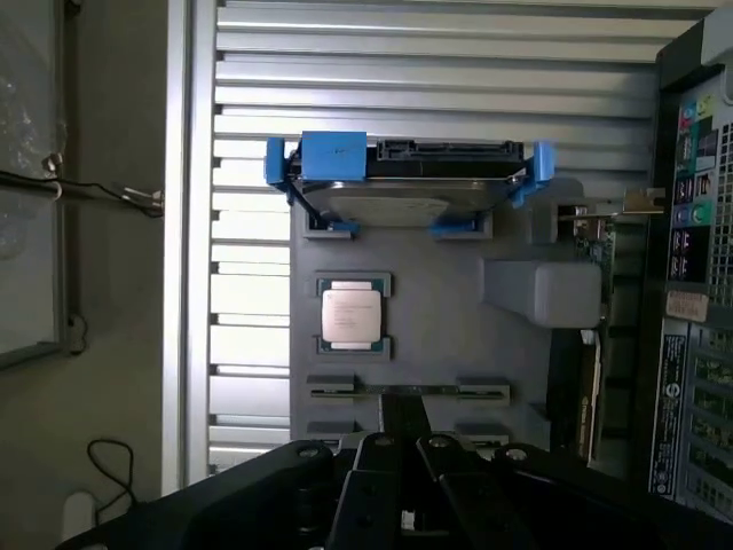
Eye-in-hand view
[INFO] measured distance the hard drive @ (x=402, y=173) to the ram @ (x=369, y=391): 7.7 in.
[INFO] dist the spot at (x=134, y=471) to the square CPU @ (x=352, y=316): 47.9 in.
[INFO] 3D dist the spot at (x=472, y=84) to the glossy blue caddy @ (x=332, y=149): 8.1 in.
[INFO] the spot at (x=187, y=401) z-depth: 14.0 in.
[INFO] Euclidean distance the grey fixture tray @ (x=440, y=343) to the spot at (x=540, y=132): 6.9 in.
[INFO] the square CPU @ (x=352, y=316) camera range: 12.7 in.
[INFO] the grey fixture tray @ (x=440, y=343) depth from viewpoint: 13.2 in.
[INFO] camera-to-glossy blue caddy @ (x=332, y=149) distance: 7.1 in.
